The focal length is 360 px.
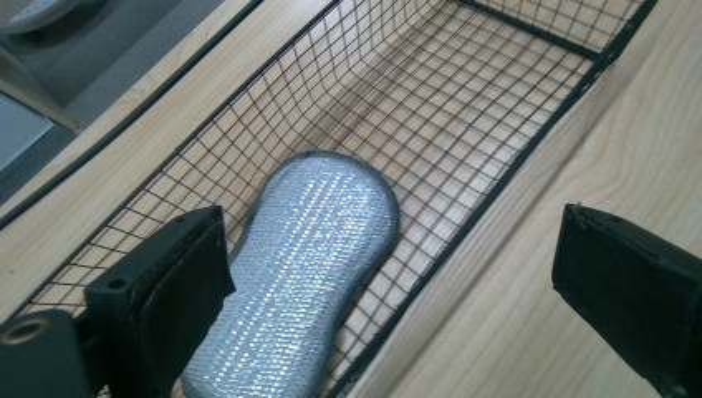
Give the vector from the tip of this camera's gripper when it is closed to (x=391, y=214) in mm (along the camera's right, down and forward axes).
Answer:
(16, 2, 114)

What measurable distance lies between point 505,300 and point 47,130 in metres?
1.517

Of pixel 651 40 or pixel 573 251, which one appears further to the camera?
pixel 651 40

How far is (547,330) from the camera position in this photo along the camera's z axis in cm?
19.8

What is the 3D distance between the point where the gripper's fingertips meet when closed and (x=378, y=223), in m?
0.112

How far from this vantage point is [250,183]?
10.76 inches

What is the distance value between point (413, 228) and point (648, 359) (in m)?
0.168

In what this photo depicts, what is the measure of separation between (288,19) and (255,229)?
0.211m

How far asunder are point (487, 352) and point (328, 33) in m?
0.267

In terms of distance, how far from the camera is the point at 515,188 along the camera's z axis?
0.230 meters

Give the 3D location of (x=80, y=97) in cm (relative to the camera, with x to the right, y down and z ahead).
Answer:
(-95.8, -36.1, 125.9)

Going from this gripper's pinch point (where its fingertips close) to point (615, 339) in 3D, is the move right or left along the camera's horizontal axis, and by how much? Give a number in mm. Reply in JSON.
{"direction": "right", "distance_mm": 47}

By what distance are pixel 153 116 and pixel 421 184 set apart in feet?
0.812

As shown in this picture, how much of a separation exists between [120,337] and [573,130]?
26.4 cm

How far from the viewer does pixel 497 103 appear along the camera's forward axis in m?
0.255

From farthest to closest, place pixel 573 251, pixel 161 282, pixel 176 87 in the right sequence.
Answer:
pixel 176 87 → pixel 573 251 → pixel 161 282

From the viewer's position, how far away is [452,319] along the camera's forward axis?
21.0 cm

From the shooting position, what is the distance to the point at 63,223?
0.992 ft

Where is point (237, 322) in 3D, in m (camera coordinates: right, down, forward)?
(-0.068, 0.074, 0.214)

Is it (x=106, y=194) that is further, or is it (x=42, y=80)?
(x=42, y=80)

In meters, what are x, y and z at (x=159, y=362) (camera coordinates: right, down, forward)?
(-0.034, 0.029, 0.063)

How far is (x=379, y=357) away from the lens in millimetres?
211

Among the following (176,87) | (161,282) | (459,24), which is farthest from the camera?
(176,87)

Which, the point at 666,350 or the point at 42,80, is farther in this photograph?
the point at 42,80

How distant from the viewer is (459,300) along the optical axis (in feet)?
0.699

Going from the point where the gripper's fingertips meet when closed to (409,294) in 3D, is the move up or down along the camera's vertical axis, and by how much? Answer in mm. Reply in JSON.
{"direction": "down", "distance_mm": 50}

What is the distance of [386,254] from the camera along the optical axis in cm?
23.1
